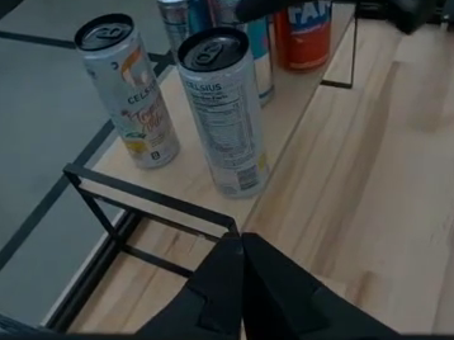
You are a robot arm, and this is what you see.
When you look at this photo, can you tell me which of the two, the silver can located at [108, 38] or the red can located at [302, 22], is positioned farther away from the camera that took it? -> red can
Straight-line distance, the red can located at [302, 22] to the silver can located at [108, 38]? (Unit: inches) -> 8.5
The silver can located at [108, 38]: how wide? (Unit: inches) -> 2.1
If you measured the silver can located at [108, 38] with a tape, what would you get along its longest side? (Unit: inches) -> 6.1
